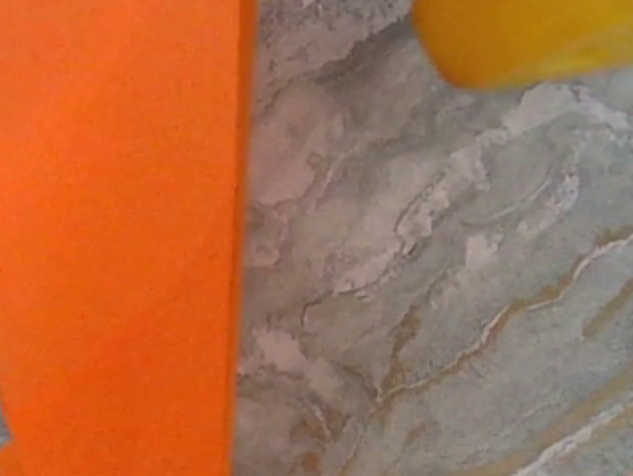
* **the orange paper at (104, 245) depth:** 13cm.
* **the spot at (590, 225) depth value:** 13cm.
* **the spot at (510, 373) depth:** 12cm.
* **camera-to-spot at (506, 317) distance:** 13cm.
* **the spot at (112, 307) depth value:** 13cm.
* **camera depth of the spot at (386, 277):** 13cm.
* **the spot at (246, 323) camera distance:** 13cm.
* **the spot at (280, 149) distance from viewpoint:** 14cm.
